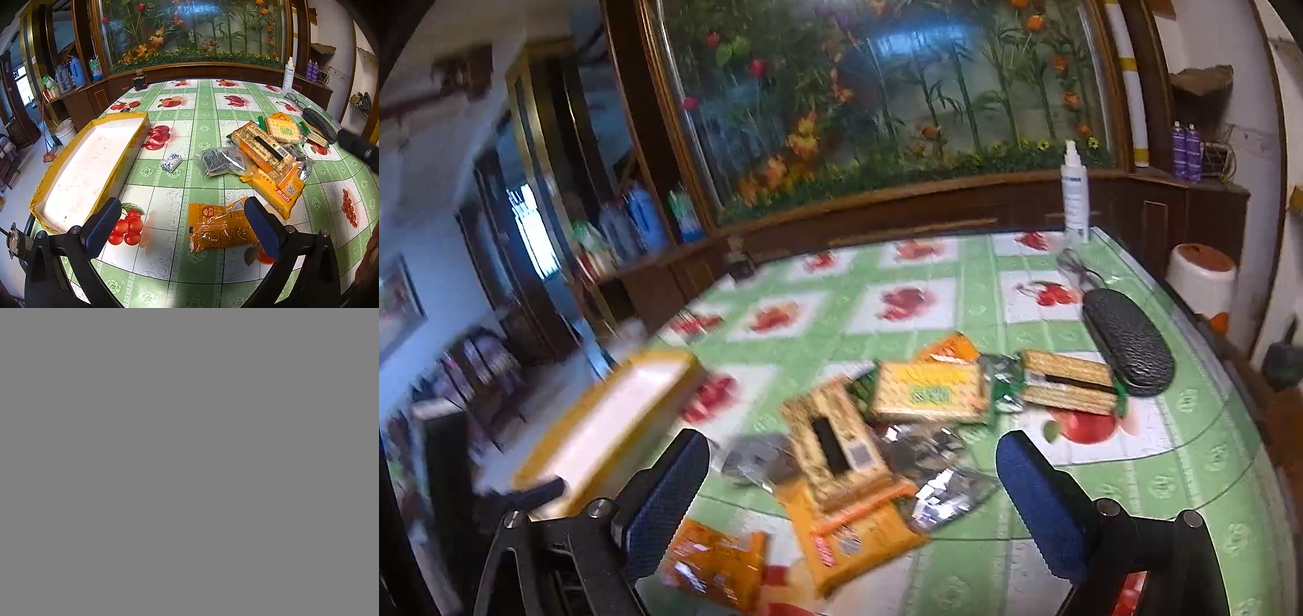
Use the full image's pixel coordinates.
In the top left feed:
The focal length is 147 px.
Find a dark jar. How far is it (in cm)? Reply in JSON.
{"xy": [140, 82], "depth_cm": 56.8}
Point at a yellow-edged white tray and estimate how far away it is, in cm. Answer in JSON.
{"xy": [88, 163], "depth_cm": 27.3}
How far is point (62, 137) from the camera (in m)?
1.384
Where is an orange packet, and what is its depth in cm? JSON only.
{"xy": [218, 227], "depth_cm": 15.6}
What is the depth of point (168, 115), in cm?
38.3
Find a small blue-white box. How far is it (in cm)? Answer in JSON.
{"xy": [171, 162], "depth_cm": 23.9}
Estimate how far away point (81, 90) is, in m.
1.097
